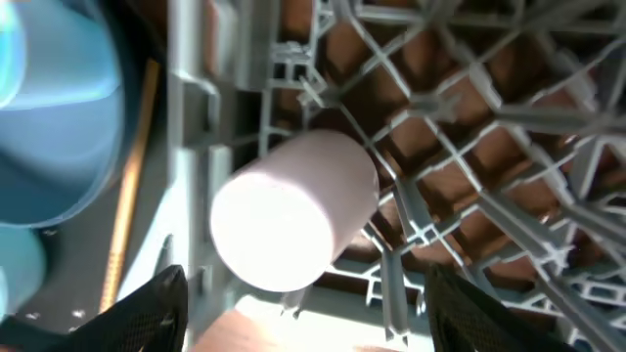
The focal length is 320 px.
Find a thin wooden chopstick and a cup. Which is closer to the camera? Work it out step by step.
Thin wooden chopstick: pixel (131, 176), depth ≈ 25.6 cm
Cup: pixel (294, 205), depth ≈ 12.7 cm
Comparison: 12.7 < 25.6
Answer: cup
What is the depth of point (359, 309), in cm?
23.1
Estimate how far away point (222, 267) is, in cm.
18.8
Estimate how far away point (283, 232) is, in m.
0.131
